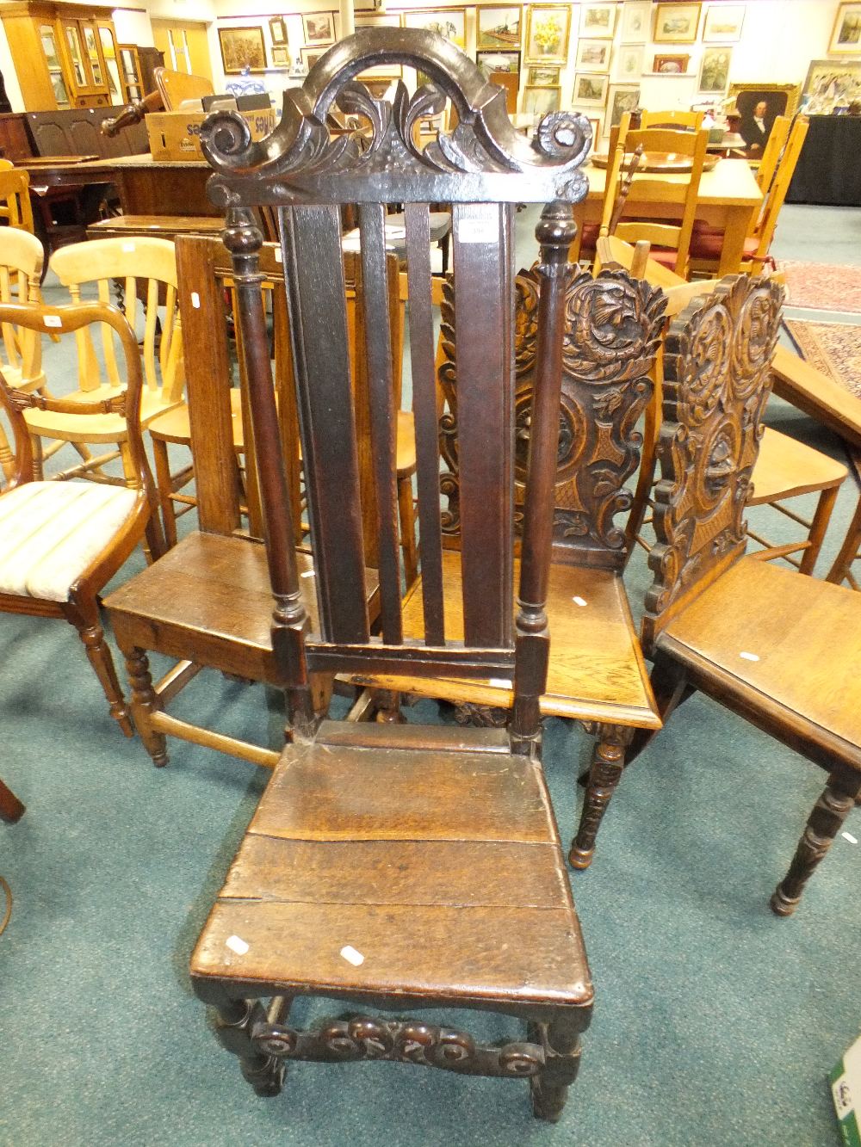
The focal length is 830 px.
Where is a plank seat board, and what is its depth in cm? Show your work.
Position in the image: (401, 951)
Edges: (198, 944), (587, 965)
Apparent span = sqrt((587 - 198)^2 + (965 - 944)^2) = 390 px
True span ≈ 41.1 cm
Distance from the camera = focal length * true span / apparent span = 830 * 41.1 / 390 = 87.5 cm
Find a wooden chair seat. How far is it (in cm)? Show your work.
Position in the image: (402, 877)
Edges: (230, 873), (567, 884)
Apparent span = sqrt((567 - 230)^2 + (884 - 873)^2) = 337 px
True span ≈ 38.3 cm
Distance from the camera = focal length * true span / apparent span = 830 * 38.3 / 337 = 94.3 cm
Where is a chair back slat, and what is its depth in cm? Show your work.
Position in the image: (487, 417)
Edges: (484, 204), (491, 644)
Apparent span = sqrt((491 - 484)^2 + (644 - 204)^2) = 440 px
True span ≈ 48.6 cm
Distance from the camera = focal length * true span / apparent span = 830 * 48.6 / 440 = 91.7 cm
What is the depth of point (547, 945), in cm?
87.5
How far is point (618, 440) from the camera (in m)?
1.37
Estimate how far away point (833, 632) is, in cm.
129.1
